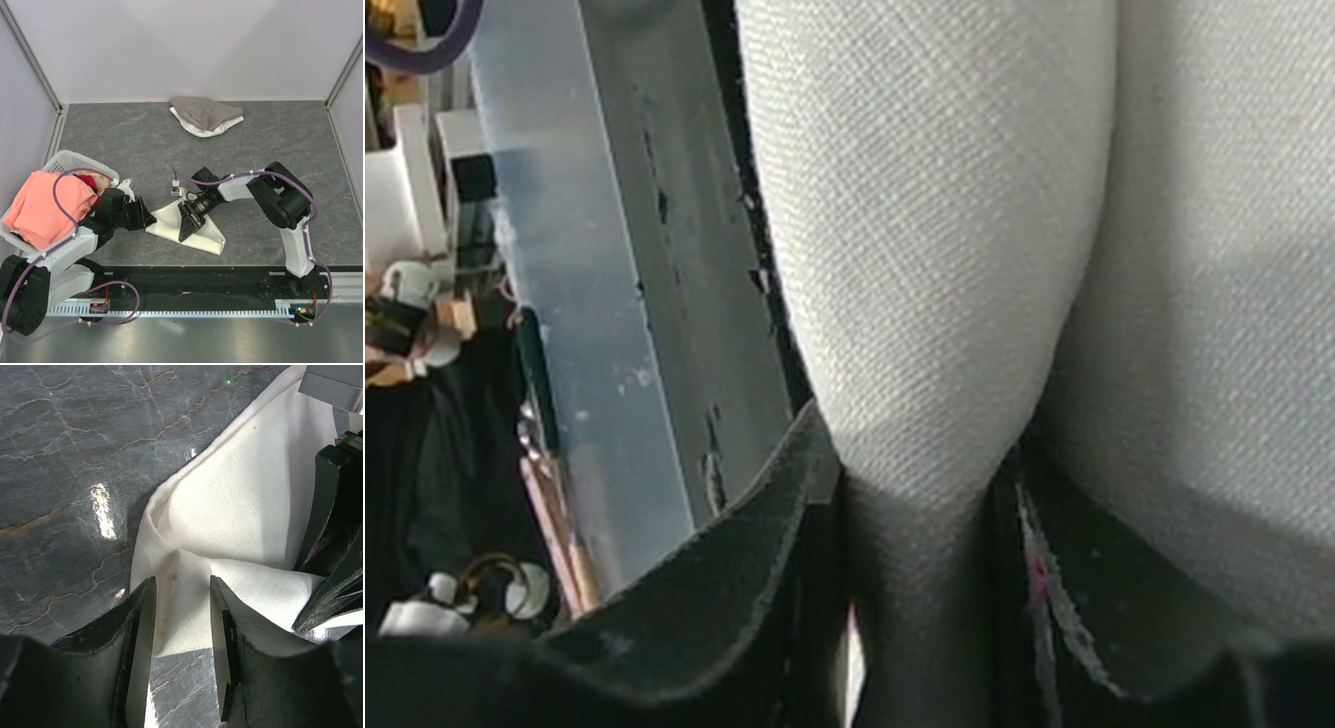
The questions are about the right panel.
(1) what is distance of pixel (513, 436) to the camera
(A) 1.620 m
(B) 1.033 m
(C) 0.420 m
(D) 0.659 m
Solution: B
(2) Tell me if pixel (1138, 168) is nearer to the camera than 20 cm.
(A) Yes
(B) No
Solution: A
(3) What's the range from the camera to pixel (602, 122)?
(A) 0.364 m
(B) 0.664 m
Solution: A
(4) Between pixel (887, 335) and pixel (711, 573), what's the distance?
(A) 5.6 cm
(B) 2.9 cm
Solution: B
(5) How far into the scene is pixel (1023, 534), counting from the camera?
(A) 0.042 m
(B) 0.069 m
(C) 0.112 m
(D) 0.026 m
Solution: C
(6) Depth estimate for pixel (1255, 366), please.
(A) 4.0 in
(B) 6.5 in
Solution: A
